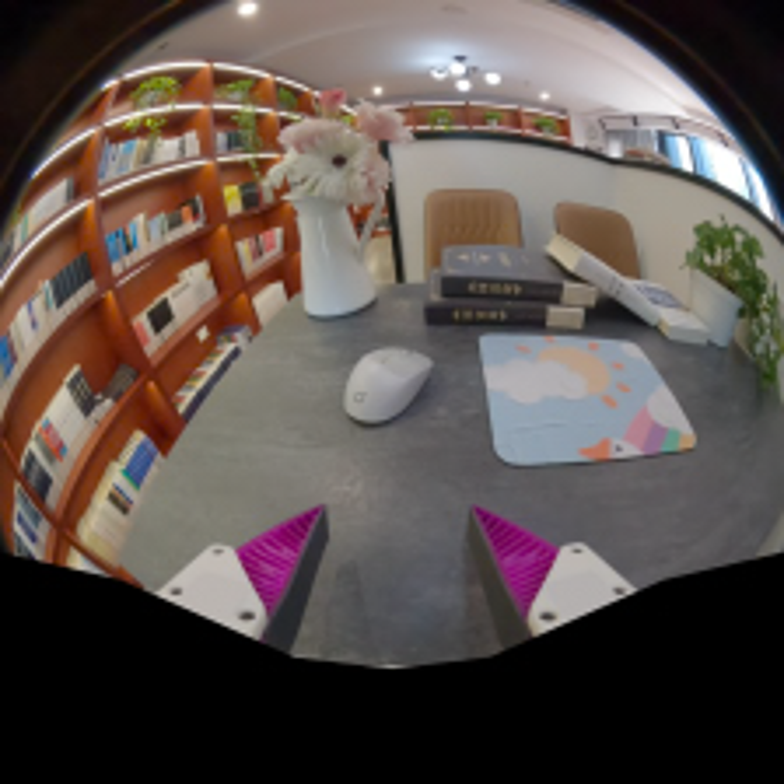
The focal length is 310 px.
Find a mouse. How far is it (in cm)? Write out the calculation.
Pixel: (386, 383)
Edge pixels: (359, 367), (412, 401)
Apparent span = √((412 − 359)² + (401 − 367)²) = 63 px
Actual span ≈ 6.1 cm
Distance from the camera = focal length × actual span ÷ apparent span = 310 × 6.1 ÷ 63 = 30.0 cm
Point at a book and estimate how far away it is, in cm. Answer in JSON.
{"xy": [467, 271], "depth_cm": 40.1}
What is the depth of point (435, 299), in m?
0.412
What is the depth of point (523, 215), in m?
1.143
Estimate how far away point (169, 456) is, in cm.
27.8
